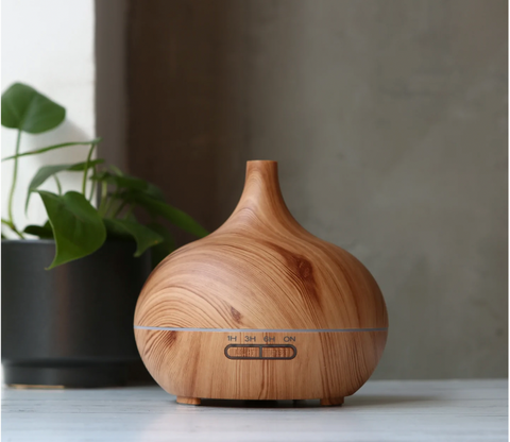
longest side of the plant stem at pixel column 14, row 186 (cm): 8.3
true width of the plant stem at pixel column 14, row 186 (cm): 0.3
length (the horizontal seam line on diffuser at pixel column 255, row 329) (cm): 16.9
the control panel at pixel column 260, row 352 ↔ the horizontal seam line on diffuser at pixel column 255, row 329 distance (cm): 1.4
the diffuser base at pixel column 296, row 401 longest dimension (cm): 11.0
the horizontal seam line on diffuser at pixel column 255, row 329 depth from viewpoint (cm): 69.3
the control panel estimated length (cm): 4.5
